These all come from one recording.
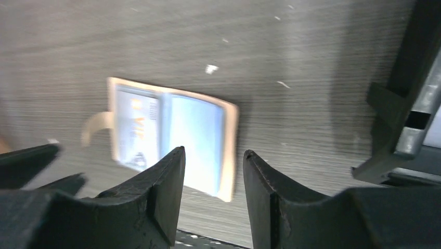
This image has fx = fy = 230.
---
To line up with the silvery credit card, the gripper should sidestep left.
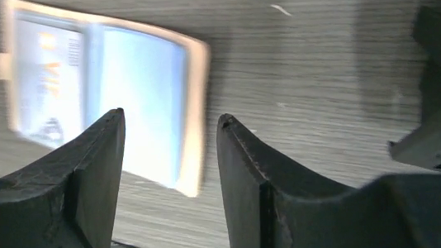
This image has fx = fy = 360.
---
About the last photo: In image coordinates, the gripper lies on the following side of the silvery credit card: right.
